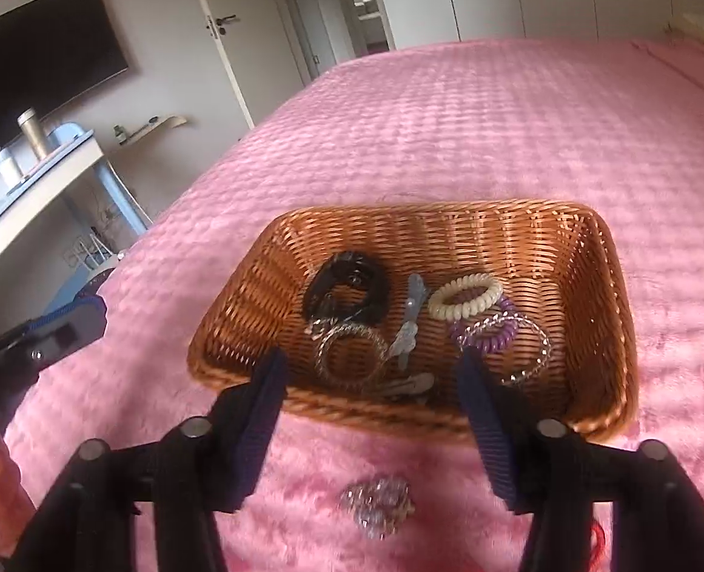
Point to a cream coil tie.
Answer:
(465,295)

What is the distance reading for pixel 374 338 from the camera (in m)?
0.251

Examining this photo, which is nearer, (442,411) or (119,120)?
(442,411)

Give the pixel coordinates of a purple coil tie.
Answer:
[489, 335]

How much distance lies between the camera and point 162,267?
478 mm

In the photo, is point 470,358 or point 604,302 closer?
point 470,358

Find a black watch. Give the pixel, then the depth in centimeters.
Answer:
(347, 289), 30.9 centimeters

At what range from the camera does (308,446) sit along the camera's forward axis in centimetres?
24.5

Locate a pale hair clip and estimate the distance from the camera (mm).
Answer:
(407,326), 262 mm

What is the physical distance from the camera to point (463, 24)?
5.023ft

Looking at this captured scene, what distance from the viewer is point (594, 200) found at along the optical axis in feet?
1.080

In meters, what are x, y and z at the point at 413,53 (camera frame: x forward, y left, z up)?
(1.063, -0.195, 0.773)

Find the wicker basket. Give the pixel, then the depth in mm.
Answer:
(601, 295), 195 mm

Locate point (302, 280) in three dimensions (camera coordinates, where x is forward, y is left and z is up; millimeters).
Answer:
(359, 47, 5)

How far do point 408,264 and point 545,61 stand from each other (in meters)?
0.804

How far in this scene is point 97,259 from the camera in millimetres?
1361

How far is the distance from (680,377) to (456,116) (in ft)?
1.716

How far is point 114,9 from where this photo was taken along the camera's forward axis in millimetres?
1183

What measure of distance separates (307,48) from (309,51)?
0.069 metres

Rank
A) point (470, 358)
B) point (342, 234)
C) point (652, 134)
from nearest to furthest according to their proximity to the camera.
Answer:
point (470, 358)
point (342, 234)
point (652, 134)

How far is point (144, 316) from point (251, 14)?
2471 mm

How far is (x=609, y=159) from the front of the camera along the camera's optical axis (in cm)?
37.2
